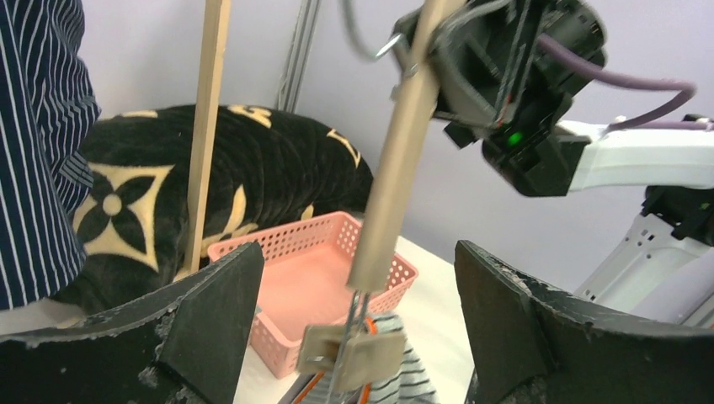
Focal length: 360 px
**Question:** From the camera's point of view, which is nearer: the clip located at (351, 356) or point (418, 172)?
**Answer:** clip located at (351, 356)

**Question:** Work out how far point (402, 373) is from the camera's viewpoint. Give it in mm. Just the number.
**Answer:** 181

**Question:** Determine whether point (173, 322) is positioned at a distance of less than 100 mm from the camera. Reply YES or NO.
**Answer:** YES

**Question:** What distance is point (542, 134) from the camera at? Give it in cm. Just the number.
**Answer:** 31.1

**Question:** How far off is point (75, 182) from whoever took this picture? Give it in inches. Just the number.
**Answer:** 13.9

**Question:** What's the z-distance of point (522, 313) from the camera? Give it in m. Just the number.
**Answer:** 0.086

